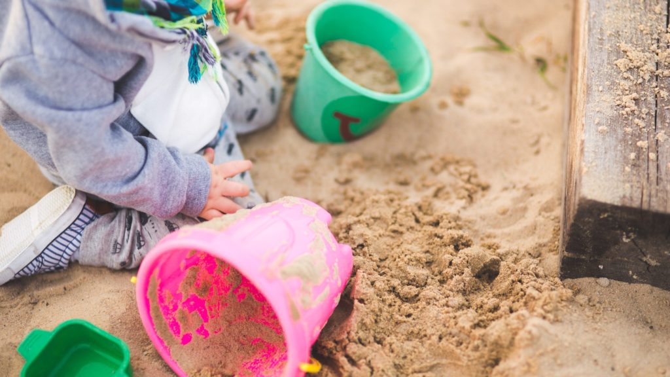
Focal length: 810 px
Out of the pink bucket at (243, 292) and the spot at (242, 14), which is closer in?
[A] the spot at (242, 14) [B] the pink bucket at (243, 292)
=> B
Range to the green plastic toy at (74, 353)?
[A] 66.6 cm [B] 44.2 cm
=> A
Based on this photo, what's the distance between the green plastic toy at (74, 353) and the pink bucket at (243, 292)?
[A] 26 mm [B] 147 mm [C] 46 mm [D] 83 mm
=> B
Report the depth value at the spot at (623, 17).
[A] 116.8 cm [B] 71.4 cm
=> B
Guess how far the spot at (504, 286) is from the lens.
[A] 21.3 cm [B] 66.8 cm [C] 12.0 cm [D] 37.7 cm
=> B
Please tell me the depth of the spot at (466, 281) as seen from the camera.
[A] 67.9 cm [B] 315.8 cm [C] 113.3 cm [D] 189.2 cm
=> A
